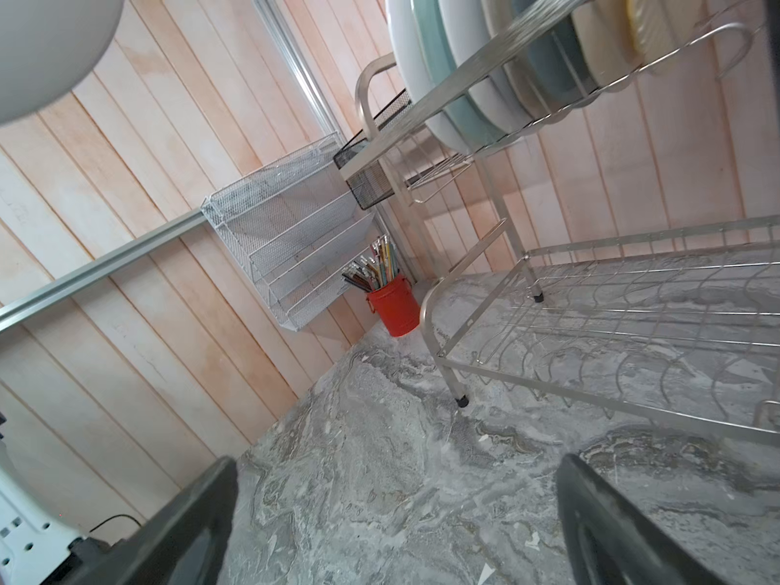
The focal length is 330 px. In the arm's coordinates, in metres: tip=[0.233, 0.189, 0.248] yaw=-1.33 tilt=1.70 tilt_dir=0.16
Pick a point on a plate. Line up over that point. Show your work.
Plate: pixel (403, 35)
Spot straight below the gripper: below the image
Error right in the image ~ 0.091 m
Error up in the image ~ 0.207 m
Image right, in the arm's axes = (cos(yaw), sin(yaw)) = (cos(-1.33), sin(-1.33)) = (0.238, -0.971)
Image up, in the arm's axes = (-sin(yaw), cos(yaw)) = (0.971, 0.238)
Move = error right * image right + error up * image up = 0.091 * (0.238, -0.971) + 0.207 * (0.971, 0.238) = (0.223, -0.039) m
Goal = tip + move = (0.233, 0.189) + (0.223, -0.039) = (0.456, 0.150) m
Length of the move = sqrt(0.223**2 + (-0.039)**2) = 0.226 m
Lined up before moving (within 0.02 m)? 0.226 >= 0.02, so no
